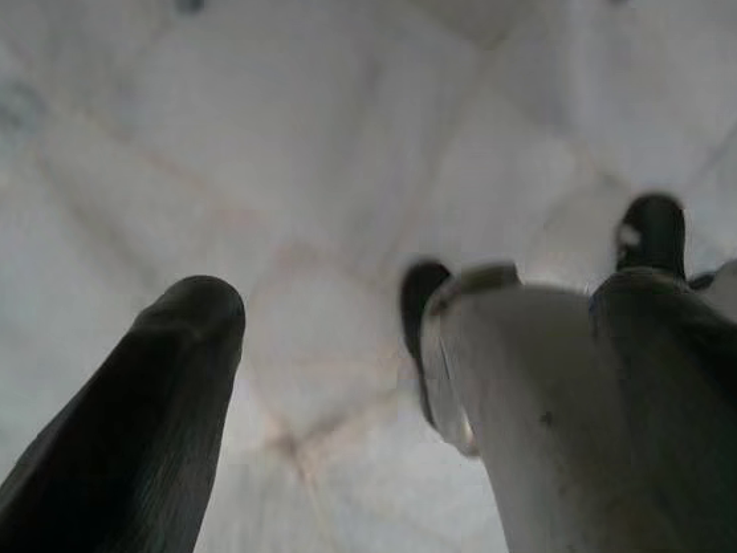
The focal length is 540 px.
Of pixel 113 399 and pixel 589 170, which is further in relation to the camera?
pixel 589 170

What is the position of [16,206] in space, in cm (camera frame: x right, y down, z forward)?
(-36.7, -7.3, 56.6)

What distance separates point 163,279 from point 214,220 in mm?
84

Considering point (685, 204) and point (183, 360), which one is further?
point (685, 204)

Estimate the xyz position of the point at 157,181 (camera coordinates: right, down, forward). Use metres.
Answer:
(-0.218, -0.099, 0.560)

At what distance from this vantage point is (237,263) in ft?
1.875

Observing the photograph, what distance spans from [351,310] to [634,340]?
0.496 m

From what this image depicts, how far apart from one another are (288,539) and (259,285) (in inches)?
11.56

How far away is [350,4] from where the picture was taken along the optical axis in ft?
1.757

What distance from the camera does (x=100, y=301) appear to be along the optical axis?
1.908ft

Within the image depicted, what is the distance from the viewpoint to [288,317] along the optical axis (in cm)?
58.0

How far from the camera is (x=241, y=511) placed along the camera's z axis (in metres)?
0.612

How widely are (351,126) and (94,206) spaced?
0.919 ft

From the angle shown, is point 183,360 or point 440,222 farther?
point 440,222

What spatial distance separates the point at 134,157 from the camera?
1.826ft

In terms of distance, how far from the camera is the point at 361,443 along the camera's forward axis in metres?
0.599

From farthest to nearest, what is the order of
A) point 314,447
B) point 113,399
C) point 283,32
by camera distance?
point 314,447, point 283,32, point 113,399

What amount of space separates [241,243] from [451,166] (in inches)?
9.14

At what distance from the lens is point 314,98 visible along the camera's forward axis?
0.546 meters

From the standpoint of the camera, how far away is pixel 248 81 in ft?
1.787

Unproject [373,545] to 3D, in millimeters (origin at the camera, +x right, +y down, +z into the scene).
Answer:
(5, 308, 617)

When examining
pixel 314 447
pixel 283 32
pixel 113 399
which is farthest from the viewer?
pixel 314 447

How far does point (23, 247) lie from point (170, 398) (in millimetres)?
611
